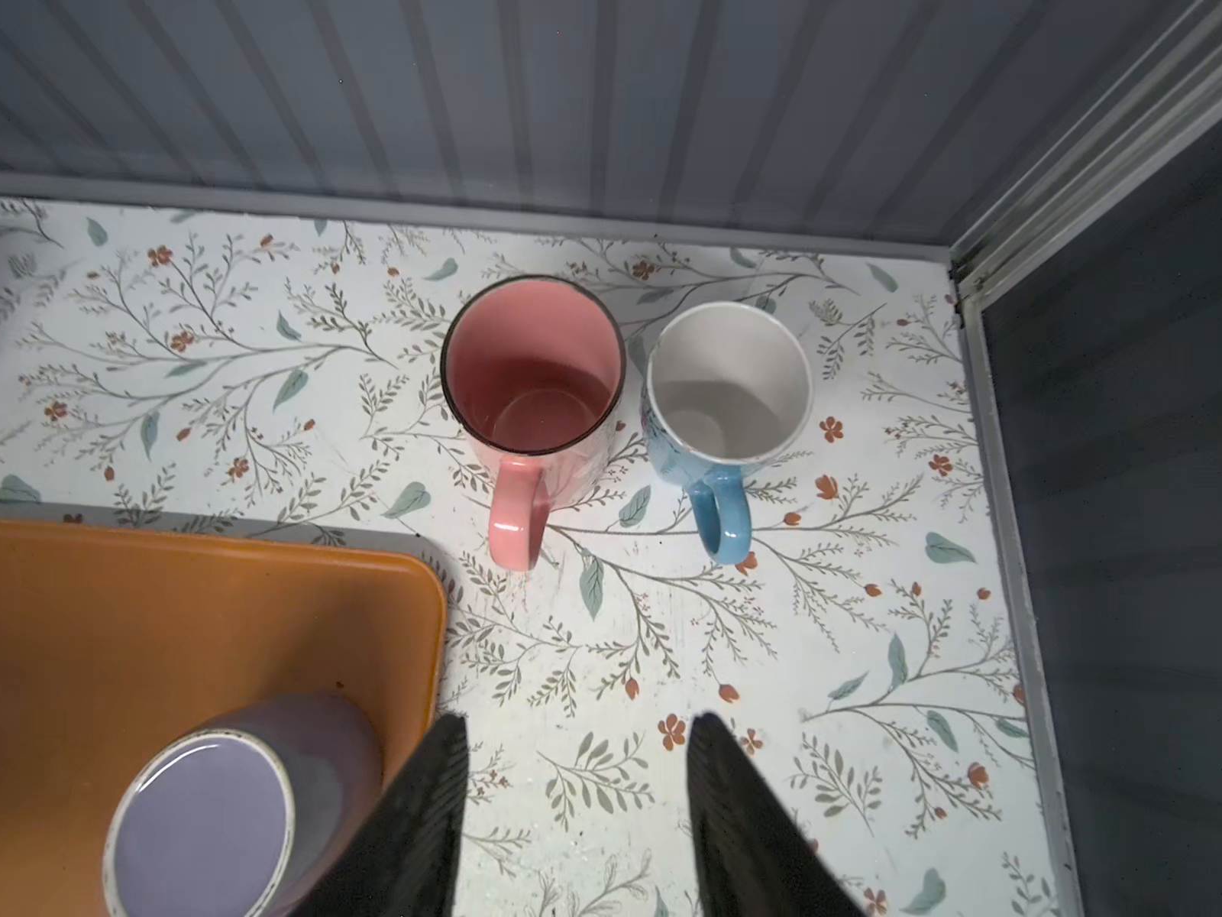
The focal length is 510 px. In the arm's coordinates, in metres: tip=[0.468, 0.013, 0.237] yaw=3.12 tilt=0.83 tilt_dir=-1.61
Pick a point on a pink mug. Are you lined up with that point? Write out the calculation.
Pink mug: at (532, 367)
Going straight down, the gripper lands at: (567, 680)
Gap right in the picture: about -0.022 m
Gap up in the picture: about 0.170 m
Picture right, in the arm's axes = (cos(yaw), sin(yaw)) = (cos(3.12), sin(3.12)) = (-1.000, 0.022)
Picture up, in the arm's axes = (-sin(yaw), cos(yaw)) = (-0.022, -1.000)
Move = gap right * picture right + gap up * picture up = -0.022 * (-1.000, 0.022) + 0.170 * (-0.022, -1.000) = (0.018, -0.170) m
New position = tip + move = (0.468, 0.013) + (0.018, -0.170) = (0.486, -0.157) m
Length of the move = sqrt(0.018^2 + (-0.170)^2) = 0.171 m
Lined up (within 0.02 m)? 0.171 >= 0.02, so no
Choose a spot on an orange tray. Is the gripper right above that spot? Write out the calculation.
Orange tray: at (64, 644)
Going straight down, the gripper lands at: (567, 680)
Gap right in the picture: about -0.299 m
Gap up in the picture: about 0.021 m
Picture right, in the arm's axes = (cos(yaw), sin(yaw)) = (cos(3.12), sin(3.12)) = (-1.000, 0.022)
Picture up, in the arm's axes = (-sin(yaw), cos(yaw)) = (-0.022, -1.000)
Move = gap right * picture right + gap up * picture up = -0.299 * (-1.000, 0.022) + 0.021 * (-0.022, -1.000) = (0.299, -0.028) m
New position = tip + move = (0.468, 0.013) + (0.299, -0.028) = (0.767, -0.015) m
Length of the move = sqrt(0.299^2 + (-0.028)^2) = 0.300 m
Lined up (within 0.02 m)? 0.300 >= 0.02, so no
